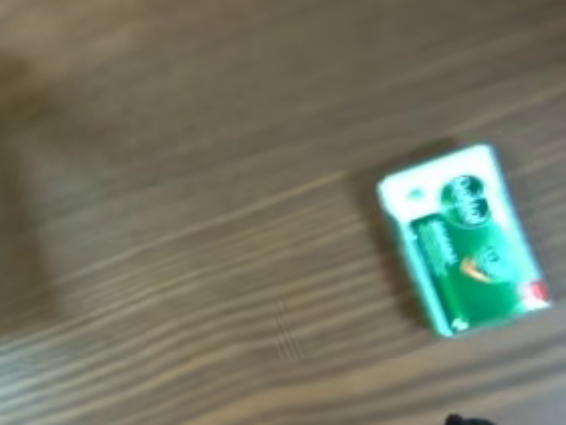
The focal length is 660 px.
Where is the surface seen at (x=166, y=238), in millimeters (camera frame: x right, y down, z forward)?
(-70, 16, 384)

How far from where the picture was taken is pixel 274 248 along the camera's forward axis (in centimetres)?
38.3

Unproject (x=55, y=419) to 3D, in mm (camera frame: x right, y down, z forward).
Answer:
(-136, 125, 375)

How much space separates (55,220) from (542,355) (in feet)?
0.920

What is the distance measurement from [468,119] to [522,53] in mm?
46

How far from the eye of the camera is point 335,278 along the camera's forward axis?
0.382 metres

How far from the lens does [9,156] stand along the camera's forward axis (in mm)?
387

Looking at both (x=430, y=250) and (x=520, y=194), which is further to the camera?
(x=520, y=194)

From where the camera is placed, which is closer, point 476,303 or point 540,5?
point 476,303

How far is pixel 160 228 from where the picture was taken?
1.259ft

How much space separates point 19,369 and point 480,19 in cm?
33.6

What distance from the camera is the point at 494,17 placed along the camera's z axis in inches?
15.46

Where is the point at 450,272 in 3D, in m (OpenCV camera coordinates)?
(0.082, 0.030, 0.356)

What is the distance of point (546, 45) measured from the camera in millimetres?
391

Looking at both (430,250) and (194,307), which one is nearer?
(430,250)

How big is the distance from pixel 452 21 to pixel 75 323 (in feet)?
0.913

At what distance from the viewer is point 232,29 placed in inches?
15.45

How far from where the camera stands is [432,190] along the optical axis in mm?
360

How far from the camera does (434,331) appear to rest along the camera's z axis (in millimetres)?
380

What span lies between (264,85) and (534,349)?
203mm

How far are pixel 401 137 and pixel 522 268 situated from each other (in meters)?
0.092
